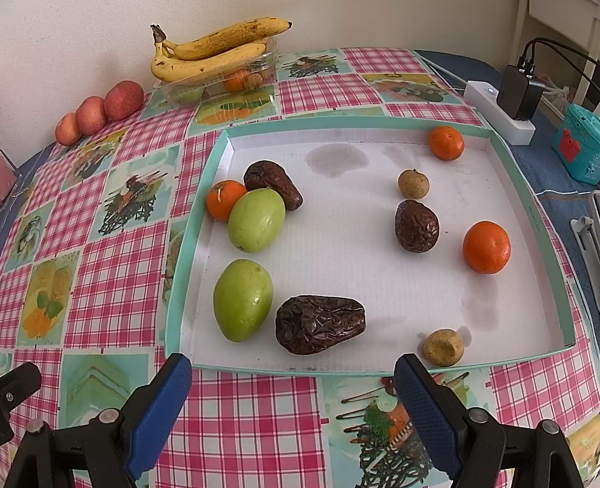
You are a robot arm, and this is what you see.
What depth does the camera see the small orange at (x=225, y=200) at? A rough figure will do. 217 millimetres
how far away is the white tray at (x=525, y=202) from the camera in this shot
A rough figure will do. 197 millimetres
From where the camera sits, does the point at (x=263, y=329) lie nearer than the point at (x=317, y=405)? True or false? false
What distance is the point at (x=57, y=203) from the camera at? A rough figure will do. 320 millimetres
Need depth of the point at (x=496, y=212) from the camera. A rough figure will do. 216 millimetres
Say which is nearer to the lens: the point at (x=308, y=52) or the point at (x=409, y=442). the point at (x=409, y=442)
